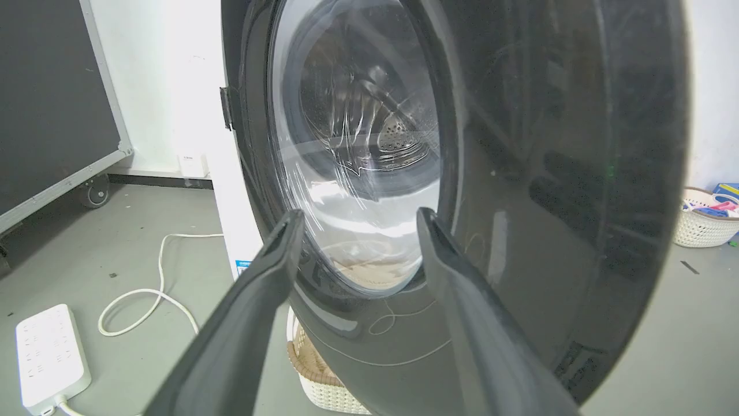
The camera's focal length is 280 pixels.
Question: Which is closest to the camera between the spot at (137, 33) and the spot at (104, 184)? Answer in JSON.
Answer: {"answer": "spot at (137, 33)"}

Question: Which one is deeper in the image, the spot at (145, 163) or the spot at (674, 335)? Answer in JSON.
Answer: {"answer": "spot at (145, 163)"}

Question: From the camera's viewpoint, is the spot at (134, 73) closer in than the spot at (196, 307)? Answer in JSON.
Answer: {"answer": false}

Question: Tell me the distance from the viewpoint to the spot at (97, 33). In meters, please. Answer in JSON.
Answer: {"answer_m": 0.864}

